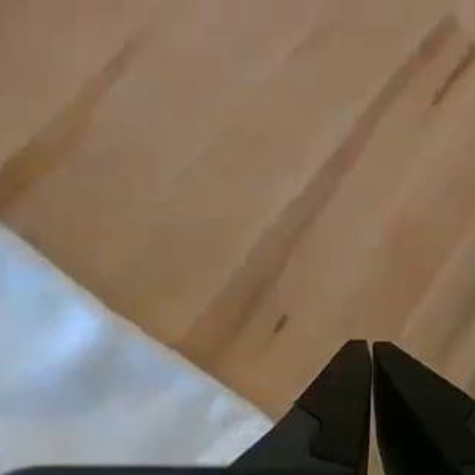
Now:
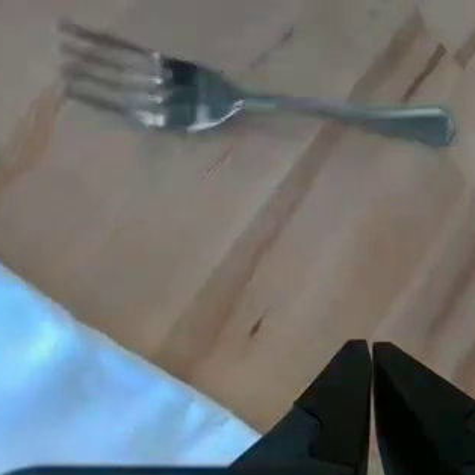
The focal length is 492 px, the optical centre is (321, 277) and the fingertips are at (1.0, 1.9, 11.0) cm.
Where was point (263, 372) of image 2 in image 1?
[286, 368]
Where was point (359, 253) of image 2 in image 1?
[384, 252]
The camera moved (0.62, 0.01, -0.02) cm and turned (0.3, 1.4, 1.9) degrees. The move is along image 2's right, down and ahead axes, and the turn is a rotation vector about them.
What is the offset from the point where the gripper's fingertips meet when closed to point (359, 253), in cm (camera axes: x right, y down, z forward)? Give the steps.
Same point in image 1: (384, 252)
Lens distortion: small
Without the rotation = (384, 252) rotated by (-0.3, -1.4, -1.9) degrees = (371, 253)
Disparity in x = 371 - 359 = 12 px
Pixels from centre = 371 - 321 = 50 px
Depth = (focal length * move right - pixels from centre * move ahead) / disparity = (492 * 0.62 - 50 * (-0.02)) / 12 = (305.04 - (-1)) / 12 = 306.04 / 12 = 25.5 cm
Right of the camera = (x - centre x) * depth / focal length = (359 - 321) * 25.5 / 492 = 2.0 cm
Down from the camera = (y - centre y) * depth / focal length = (253 - 277) * 25.5 / 492 = -1.2 cm
From the fingertips = (right, down, depth) - fingertips = (2.0, -1.2, 25.5) - (1.0, 1.9, 11.0) = (1.0, -3.1, 14.5) cm
Would the fingertips close on that exact spot? no
